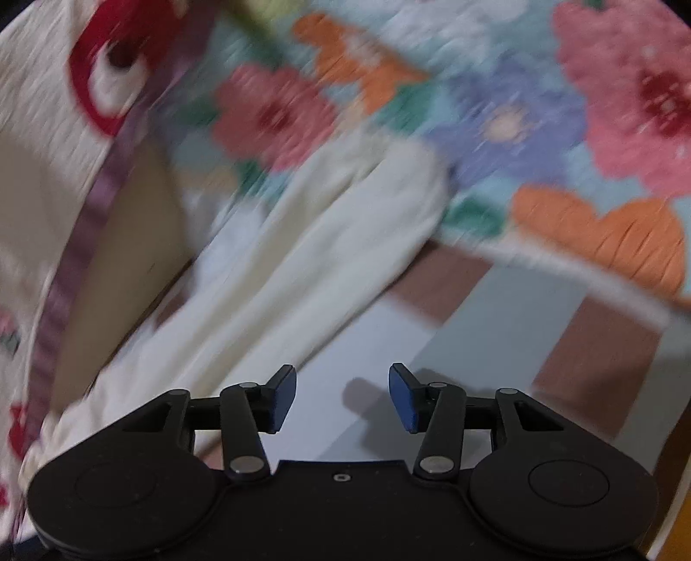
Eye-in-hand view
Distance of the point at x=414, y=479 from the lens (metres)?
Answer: 0.054 m
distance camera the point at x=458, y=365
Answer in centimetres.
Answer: 13.7 cm
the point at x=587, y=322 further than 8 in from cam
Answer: No
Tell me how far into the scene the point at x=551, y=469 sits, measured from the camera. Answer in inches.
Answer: 1.9 in
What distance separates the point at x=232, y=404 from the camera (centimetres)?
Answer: 8.3 cm
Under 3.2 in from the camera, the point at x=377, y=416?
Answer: No
